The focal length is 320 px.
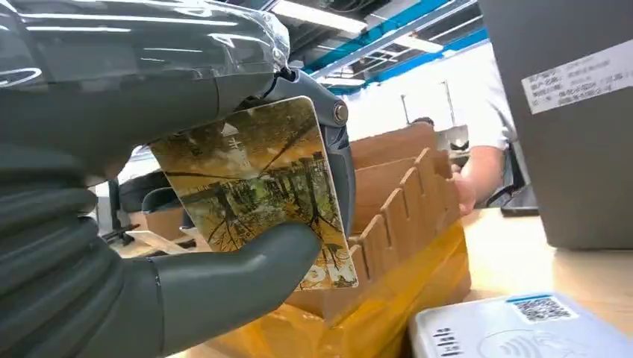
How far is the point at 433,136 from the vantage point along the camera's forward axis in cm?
27.5

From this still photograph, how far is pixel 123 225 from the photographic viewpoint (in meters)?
1.21

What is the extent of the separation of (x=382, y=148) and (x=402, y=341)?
0.584 feet

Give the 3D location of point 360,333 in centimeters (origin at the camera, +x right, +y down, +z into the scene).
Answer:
(2.1, 8.4, 17.4)

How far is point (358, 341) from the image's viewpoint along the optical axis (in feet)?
0.57

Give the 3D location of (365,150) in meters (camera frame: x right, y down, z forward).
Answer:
(0.045, -0.032, 0.332)

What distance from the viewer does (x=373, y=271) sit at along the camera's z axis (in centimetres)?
18.4

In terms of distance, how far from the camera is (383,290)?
19.2cm

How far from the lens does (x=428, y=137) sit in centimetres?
27.8

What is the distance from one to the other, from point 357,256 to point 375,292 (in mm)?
31

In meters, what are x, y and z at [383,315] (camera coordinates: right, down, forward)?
(0.036, 0.081, 0.190)

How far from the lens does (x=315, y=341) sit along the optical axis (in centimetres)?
17.0

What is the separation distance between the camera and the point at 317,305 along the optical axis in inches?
6.45

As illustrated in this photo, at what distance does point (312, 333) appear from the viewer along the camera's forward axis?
170 mm
